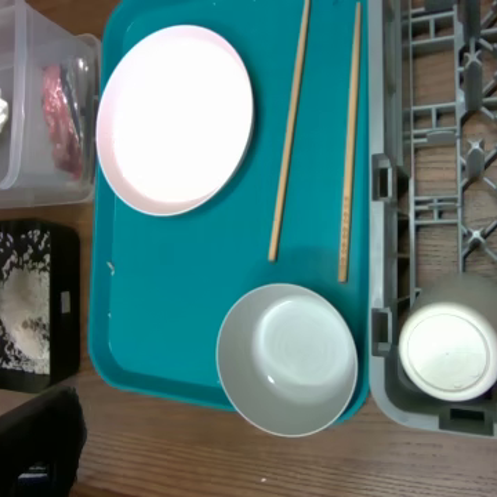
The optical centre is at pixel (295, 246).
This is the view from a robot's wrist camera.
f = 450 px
Along the camera's axes (x right, y up, z backward), how many mm is the small cup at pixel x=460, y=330 from the gripper's fingertips in x, in y, and in z? Make each value positive if it lies on that axis's positive side of the fingertips. 89, -10, -145
